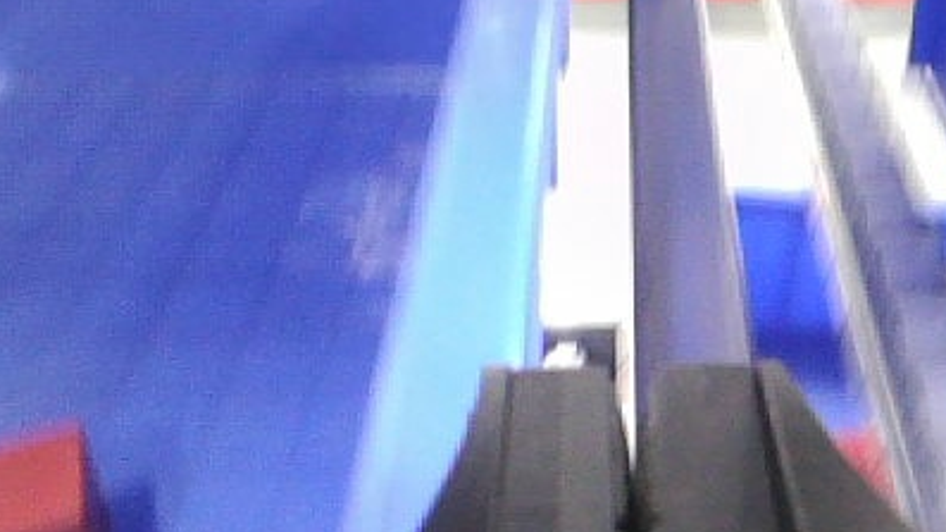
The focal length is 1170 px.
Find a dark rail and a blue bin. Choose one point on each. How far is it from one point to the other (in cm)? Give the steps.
Dark rail: pixel (677, 168), depth ≈ 45.9 cm
Blue bin: pixel (179, 239), depth ≈ 45.2 cm
Difference across the image ≈ 19.3 cm
Depth difference = 45.9 − 45.2 = 0.7 cm
Distance = √(difference across the image² + depth difference²) = √(19.3² + 0.7²) = 19.3 cm
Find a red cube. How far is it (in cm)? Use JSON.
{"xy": [22, 530], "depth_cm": 29.3}
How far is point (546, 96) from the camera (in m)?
0.23
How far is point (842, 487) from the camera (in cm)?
9.0
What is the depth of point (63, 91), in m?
0.55
